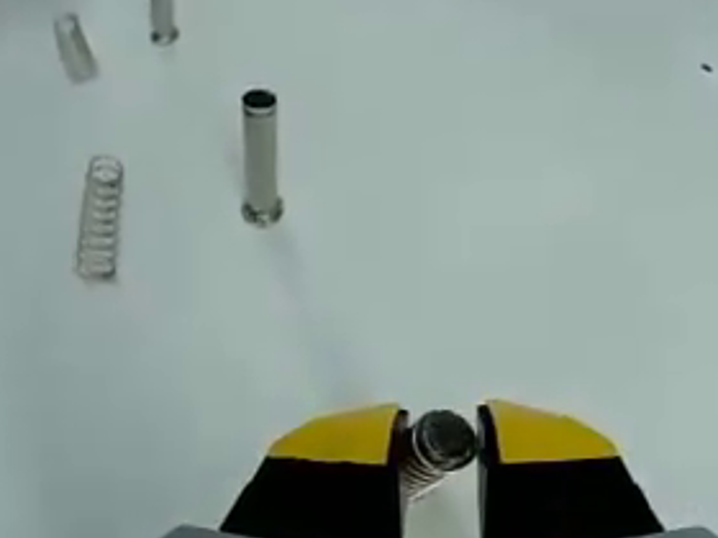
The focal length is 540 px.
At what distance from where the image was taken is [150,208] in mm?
206

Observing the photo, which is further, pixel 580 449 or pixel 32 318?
pixel 32 318

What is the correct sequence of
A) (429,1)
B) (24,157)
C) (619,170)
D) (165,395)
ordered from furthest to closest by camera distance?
1. (429,1)
2. (619,170)
3. (24,157)
4. (165,395)

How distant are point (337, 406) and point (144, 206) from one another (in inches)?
4.28

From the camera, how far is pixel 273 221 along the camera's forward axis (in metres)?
0.209

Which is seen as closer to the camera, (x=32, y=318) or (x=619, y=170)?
(x=32, y=318)

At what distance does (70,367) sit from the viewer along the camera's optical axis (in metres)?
0.166

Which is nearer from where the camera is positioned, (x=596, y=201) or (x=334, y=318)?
(x=334, y=318)

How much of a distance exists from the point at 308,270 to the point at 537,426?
0.396 ft

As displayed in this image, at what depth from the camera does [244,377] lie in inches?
6.84

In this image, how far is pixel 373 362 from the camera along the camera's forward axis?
182mm

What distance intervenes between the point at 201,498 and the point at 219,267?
83 millimetres

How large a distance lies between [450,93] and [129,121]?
6.37 inches

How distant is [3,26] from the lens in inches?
10.34

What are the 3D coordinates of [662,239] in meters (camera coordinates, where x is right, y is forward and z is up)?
(0.142, 0.227, 0.010)

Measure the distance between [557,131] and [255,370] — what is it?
19.2cm

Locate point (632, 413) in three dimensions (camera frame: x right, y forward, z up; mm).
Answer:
(97, 177, -57)

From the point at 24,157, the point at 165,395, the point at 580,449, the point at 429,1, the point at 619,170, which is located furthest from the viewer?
the point at 429,1

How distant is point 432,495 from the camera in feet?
0.516

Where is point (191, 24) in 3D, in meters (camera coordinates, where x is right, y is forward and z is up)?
(-0.100, 0.279, 0.136)

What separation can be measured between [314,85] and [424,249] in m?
0.108

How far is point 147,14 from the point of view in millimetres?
280

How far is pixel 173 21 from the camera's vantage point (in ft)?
0.854
